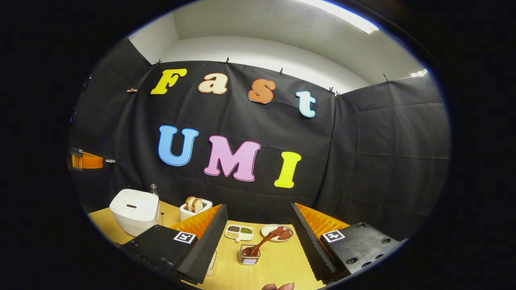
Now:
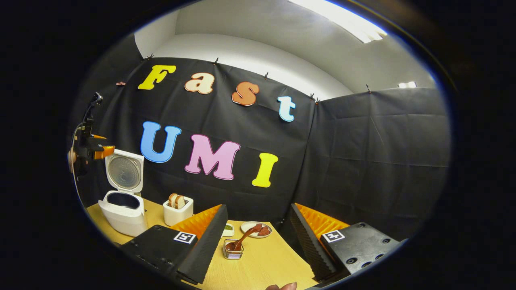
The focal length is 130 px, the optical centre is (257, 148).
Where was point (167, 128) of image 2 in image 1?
[183, 131]
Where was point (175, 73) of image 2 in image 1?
[186, 76]
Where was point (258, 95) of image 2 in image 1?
[275, 91]
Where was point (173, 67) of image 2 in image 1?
[184, 71]
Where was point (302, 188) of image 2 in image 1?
[328, 188]
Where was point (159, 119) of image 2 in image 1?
[176, 123]
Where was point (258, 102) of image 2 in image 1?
[276, 99]
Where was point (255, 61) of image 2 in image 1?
[267, 58]
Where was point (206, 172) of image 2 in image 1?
[226, 174]
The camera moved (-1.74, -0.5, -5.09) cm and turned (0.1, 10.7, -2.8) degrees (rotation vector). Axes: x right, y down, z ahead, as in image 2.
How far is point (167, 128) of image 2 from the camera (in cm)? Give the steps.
In image 1: (183, 131)
Lens distortion: too large to triangulate
Estimated depth ≈ 75.3 cm
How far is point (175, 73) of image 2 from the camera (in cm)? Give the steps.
In image 1: (186, 76)
Lens distortion: too large to triangulate
Estimated depth ≈ 72.4 cm
